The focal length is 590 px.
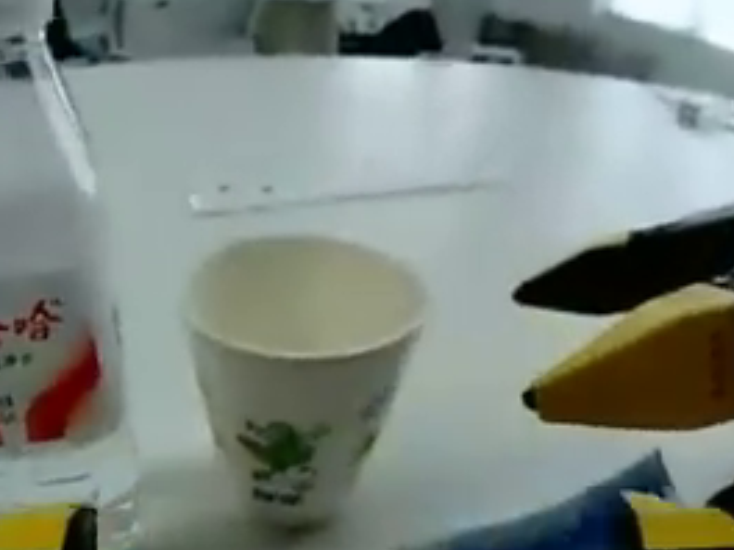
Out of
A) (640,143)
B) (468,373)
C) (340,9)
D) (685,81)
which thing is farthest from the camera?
(340,9)

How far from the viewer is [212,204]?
1.351 ft

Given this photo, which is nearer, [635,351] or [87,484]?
[635,351]

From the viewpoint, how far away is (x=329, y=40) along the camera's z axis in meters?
2.877

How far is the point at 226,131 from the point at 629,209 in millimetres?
398

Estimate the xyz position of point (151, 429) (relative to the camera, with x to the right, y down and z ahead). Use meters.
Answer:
(-0.085, 0.062, 0.218)

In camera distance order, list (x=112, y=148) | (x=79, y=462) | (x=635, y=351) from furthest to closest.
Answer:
1. (x=112, y=148)
2. (x=79, y=462)
3. (x=635, y=351)

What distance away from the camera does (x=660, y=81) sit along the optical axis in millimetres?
2248

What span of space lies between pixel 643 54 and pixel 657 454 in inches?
102.58

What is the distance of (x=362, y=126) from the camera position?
0.630m

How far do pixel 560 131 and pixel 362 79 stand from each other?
30.6 centimetres

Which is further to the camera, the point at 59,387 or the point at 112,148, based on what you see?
the point at 112,148

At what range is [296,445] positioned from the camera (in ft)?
0.533

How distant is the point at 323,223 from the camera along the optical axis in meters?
0.406

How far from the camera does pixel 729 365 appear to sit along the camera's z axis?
10.1 centimetres

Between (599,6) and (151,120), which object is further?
(599,6)

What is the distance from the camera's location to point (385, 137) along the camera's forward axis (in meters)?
0.607

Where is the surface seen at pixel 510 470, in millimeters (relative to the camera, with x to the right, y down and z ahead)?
(58, 79, 225)

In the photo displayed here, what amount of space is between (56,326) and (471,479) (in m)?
0.165

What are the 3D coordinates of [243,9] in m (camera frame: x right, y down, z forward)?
(-0.489, -1.068, 2.171)

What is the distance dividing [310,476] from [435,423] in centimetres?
8.7

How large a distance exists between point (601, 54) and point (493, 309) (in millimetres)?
2591

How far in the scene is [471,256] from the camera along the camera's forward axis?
0.388 metres
